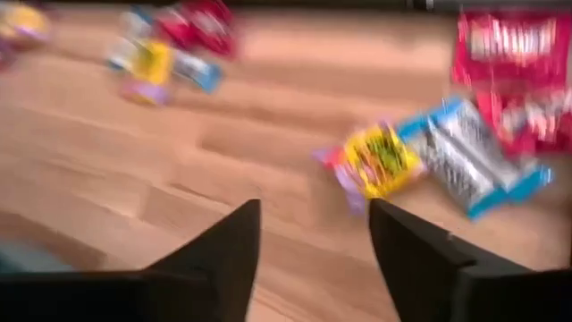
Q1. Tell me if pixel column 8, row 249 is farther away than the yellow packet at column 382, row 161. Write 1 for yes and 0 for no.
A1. 1

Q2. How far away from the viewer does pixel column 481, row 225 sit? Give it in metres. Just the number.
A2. 0.225

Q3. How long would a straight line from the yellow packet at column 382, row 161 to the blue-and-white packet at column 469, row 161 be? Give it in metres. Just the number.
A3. 0.067

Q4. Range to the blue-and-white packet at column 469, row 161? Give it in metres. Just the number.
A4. 0.232

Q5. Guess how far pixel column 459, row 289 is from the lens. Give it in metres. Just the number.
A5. 0.057

